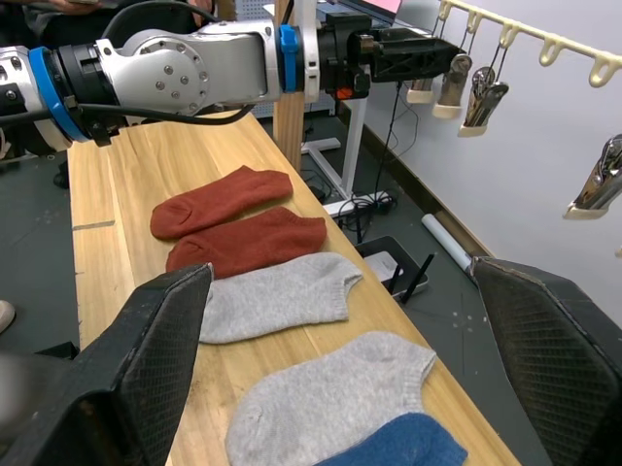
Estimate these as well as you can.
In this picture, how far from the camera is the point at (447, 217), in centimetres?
approx. 137.1 centimetres
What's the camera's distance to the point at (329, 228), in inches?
approx. 18.2 inches
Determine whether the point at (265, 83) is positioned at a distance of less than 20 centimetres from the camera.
no
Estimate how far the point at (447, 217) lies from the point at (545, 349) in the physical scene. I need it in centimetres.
approx. 137.5 centimetres
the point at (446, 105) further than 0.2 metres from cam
yes
